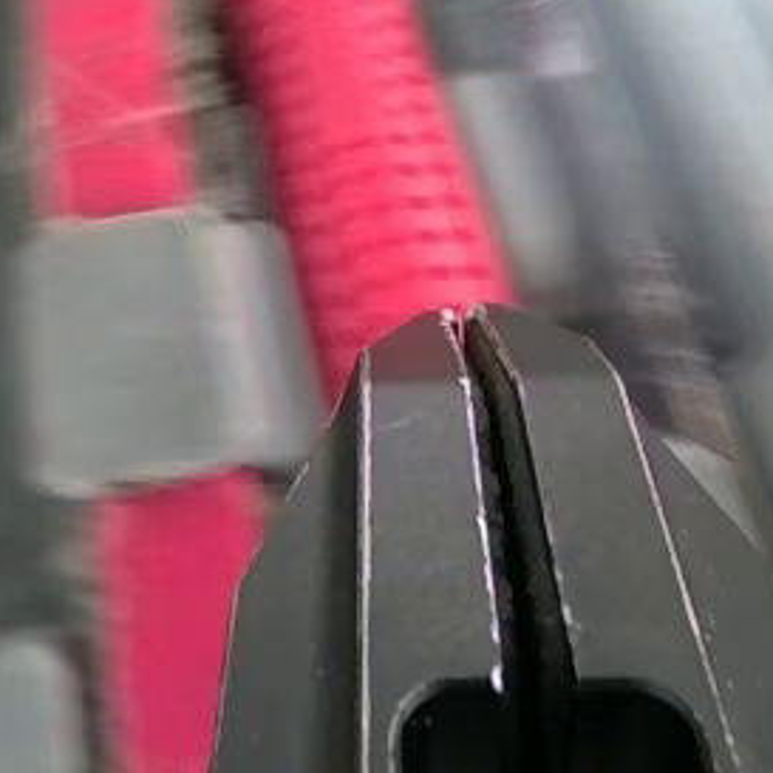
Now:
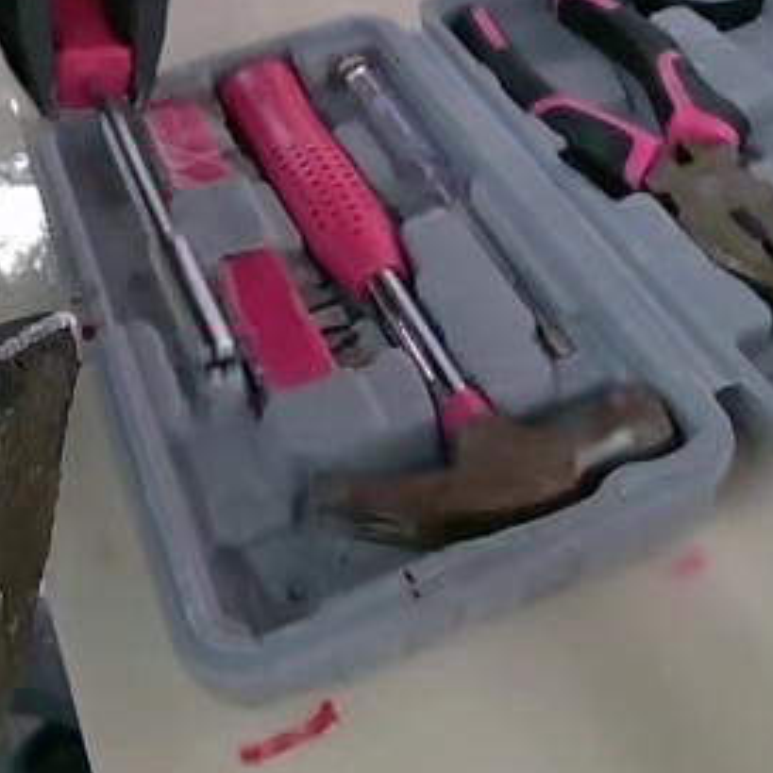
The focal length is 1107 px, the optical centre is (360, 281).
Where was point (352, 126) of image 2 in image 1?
[501, 84]
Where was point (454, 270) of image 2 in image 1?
hidden
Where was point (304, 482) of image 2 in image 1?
out of view
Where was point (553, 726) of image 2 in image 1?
out of view
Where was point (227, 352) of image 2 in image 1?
out of view
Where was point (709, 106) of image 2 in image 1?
out of view
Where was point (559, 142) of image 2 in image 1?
out of view
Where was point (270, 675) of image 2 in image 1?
out of view
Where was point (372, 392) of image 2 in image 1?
out of view
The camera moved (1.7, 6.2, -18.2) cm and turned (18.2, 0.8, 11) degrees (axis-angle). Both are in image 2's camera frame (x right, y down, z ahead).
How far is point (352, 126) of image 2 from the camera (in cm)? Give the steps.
Same point in image 1: (501, 84)
Lens distortion: small
With the camera's turn undone = (501, 84) rotated by (-18.2, -0.8, -11) degrees = (478, 415)
Disparity in y = 415 - 126 = 289 px
Pixels from centre = 415 - 281 = 134 px
Depth = (focal length * move down - pixels from centre * move ahead) / disparity = (1107 * 6.2 - 134 * (-18.2)) / 289 = (6863.4 - (-2438.8)) / 289 = 9302.2 / 289 = 32.2 cm
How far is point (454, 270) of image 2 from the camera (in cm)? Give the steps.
Same point in image 1: hidden, so can't triangulate
Depth by eye ~ 27.2 cm
